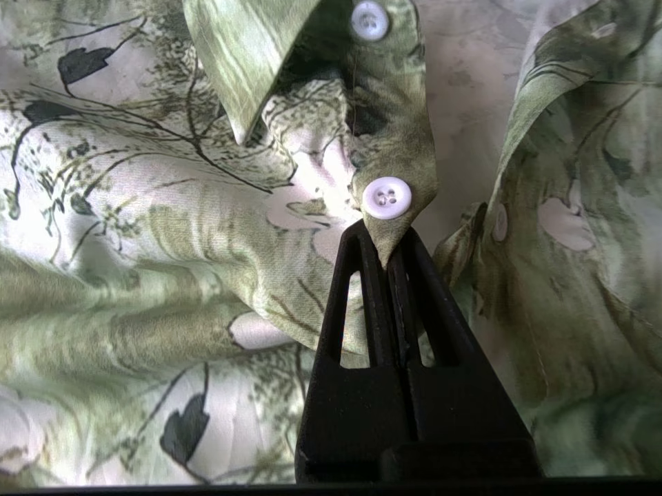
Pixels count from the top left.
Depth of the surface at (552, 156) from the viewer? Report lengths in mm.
179
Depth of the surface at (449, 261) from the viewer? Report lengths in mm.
141
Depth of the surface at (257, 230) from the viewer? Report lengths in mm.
149
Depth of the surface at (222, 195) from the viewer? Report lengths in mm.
154
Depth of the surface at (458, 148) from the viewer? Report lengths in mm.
185
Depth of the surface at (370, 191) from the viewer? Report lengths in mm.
124
